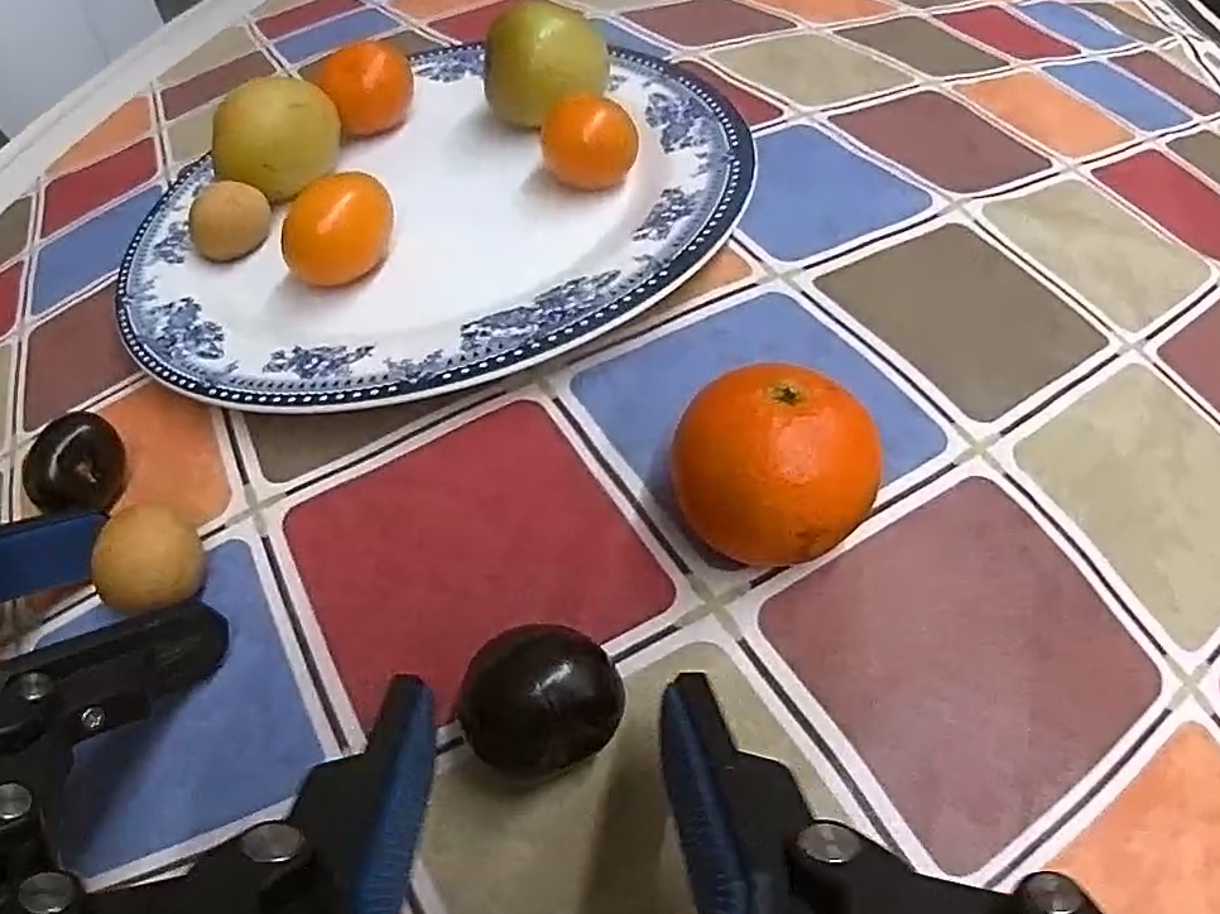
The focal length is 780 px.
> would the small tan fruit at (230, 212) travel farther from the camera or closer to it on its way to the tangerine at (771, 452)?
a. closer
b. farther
a
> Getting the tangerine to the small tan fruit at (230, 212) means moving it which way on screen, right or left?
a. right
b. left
b
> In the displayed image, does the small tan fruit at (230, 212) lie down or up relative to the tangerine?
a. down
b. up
b
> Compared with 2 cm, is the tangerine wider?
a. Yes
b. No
a
